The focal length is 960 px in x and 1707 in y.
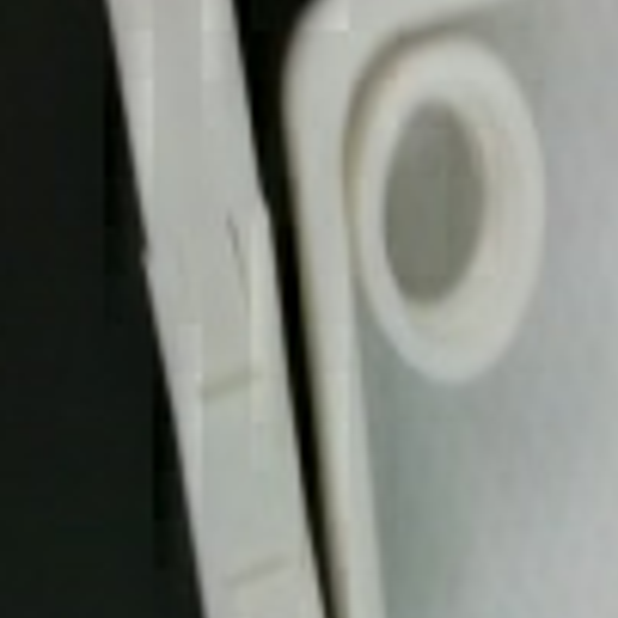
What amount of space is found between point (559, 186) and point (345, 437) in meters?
0.060

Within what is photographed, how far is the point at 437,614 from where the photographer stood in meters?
0.212

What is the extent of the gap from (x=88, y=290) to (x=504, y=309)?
0.084m

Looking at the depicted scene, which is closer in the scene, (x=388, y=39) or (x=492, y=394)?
(x=388, y=39)

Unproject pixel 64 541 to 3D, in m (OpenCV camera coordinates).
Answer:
(-0.052, 0.028, 0.203)

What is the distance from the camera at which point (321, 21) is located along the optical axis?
176 millimetres

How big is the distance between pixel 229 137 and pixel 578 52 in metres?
0.078

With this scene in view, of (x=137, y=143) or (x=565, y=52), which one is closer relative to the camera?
(x=137, y=143)

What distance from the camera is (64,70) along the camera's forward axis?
0.195 metres

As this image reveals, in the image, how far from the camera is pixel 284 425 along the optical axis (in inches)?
7.03

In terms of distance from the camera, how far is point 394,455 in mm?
208

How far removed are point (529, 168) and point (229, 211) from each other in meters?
0.055

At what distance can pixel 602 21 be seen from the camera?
0.206 meters

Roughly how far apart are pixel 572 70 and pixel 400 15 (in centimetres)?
5.0

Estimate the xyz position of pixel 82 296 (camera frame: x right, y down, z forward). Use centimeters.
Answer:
(-4.7, -0.1, 19.9)

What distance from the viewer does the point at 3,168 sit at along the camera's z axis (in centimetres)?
19.5

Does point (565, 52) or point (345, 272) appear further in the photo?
point (565, 52)

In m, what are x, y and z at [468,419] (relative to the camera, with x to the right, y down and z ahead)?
(0.034, 0.013, 0.210)

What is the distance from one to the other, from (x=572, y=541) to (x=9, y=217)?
0.127 metres

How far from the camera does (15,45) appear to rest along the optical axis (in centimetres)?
19.4

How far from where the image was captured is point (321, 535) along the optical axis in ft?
0.628
